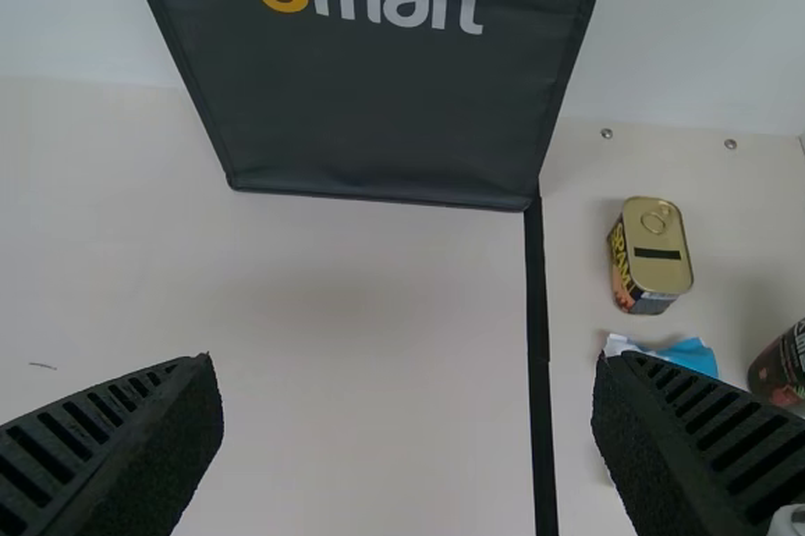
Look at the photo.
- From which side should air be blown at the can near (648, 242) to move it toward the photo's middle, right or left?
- Right
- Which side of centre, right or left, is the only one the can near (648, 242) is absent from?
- Left
